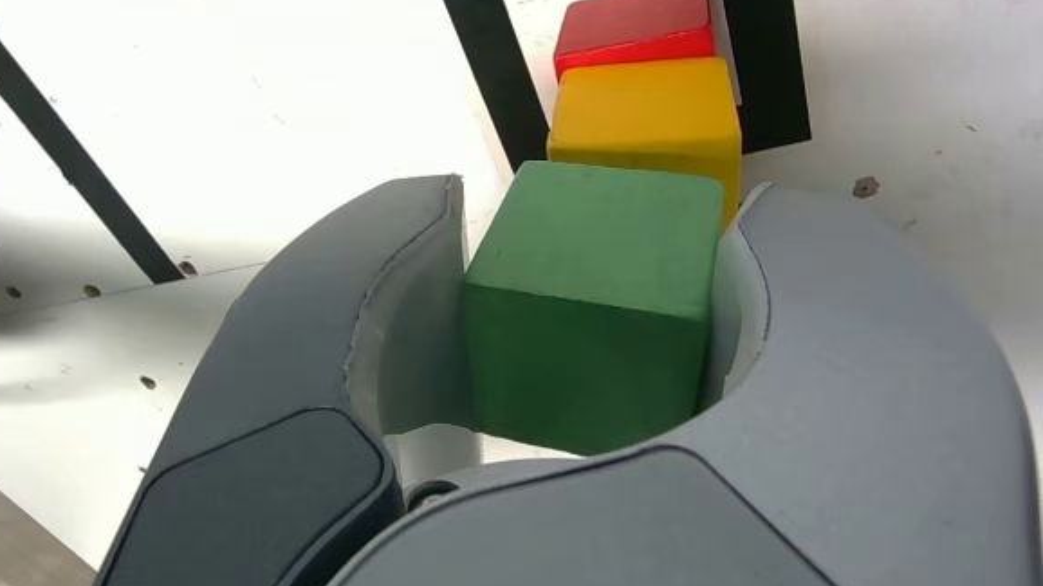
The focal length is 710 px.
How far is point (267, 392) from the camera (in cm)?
7.8
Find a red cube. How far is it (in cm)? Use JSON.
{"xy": [655, 22], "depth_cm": 17.9}
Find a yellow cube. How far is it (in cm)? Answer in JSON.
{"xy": [664, 116], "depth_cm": 15.1}
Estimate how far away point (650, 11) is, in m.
0.19
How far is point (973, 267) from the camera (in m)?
0.24
